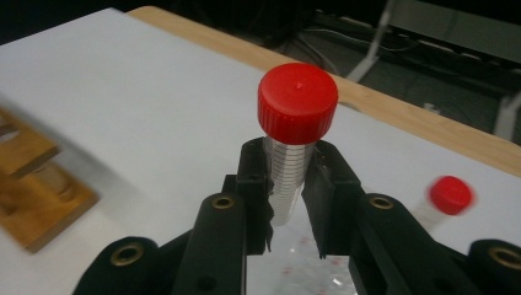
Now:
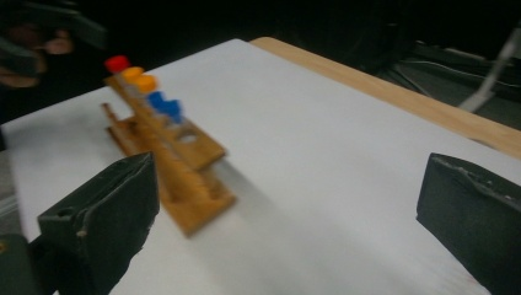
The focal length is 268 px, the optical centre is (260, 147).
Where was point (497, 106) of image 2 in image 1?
[381, 68]
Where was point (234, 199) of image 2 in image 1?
[95, 196]
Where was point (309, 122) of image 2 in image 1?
[187, 99]
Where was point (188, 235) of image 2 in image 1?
[32, 249]
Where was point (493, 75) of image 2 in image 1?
[376, 41]
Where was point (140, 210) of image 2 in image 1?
on the gripper
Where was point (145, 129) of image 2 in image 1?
out of view
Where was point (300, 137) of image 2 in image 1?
[176, 116]
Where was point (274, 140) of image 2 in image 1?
[147, 123]
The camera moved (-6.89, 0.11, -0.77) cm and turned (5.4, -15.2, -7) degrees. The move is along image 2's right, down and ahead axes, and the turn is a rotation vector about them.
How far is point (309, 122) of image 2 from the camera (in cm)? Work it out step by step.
Match in image 1: (187, 99)
Lens distortion: small
Without the rotation = (187, 99) rotated by (-5.4, 15.2, 7) degrees = (265, 122)
Shift in x = 265 - 309 = -44 px
Pixels from centre = 265 - 260 = 5 px
Depth = (focal length · move right - pixels from centre · move ahead) / shift = (268 · (-6.89) - 5 · (-0.77)) / (-44) = (-1846.52 - (-3.85)) / (-44) = -1842.67 / (-44) = 41.9 cm
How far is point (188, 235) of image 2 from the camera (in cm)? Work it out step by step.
Match in image 1: (32, 249)
Lens distortion: small
Without the rotation = (32, 249) rotated by (-5.4, 15.2, 7) degrees = (119, 238)
Shift in x = 119 - 188 = -69 px
Pixels from centre = 119 - 260 = -141 px
Depth = (focal length · move right - pixels from centre · move ahead) / shift = (268 · (-6.89) - (-141) · (-0.77)) / (-69) = (-1846.52 - 108.57) / (-69) = -1955.09 / (-69) = 28.3 cm
